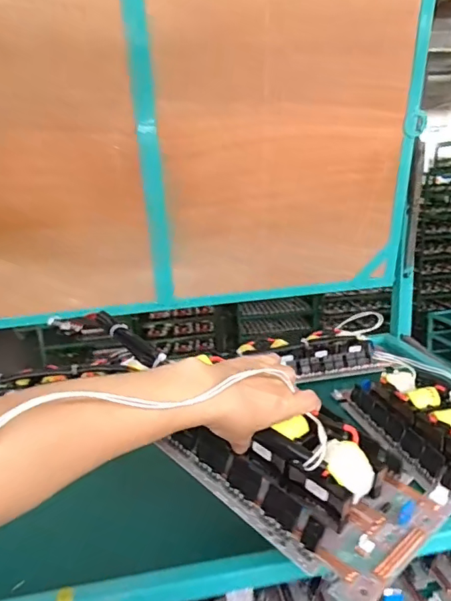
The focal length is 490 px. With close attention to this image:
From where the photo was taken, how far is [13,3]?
0.652m

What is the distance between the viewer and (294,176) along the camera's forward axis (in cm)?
82.8

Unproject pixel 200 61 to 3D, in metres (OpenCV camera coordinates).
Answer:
(-0.033, -0.323, 0.716)

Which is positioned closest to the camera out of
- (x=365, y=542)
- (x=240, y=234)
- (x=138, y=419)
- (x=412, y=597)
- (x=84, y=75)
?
(x=138, y=419)

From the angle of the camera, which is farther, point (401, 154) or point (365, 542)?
point (401, 154)

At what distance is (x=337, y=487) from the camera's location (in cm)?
35.5

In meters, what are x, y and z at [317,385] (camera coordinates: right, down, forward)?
(0.148, 0.137, 0.772)

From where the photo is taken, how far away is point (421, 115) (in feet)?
2.655

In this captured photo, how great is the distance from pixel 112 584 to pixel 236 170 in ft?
2.028

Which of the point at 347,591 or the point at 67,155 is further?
the point at 67,155

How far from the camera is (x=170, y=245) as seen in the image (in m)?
0.822

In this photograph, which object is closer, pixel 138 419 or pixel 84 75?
pixel 138 419

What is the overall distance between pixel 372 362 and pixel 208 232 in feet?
1.145

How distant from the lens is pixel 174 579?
387 millimetres

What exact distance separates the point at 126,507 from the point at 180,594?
156 millimetres

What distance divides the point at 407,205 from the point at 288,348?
0.327m

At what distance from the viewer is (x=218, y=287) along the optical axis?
2.867ft

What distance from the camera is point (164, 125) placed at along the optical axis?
740 millimetres

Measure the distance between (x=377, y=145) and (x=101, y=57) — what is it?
43.1 centimetres

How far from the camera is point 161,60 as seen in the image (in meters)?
0.701

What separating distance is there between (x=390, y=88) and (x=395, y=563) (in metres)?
0.690

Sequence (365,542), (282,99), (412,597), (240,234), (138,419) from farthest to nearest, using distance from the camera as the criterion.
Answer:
(240,234)
(282,99)
(412,597)
(365,542)
(138,419)

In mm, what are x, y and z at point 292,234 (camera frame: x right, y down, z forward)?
(118, -111, 868)
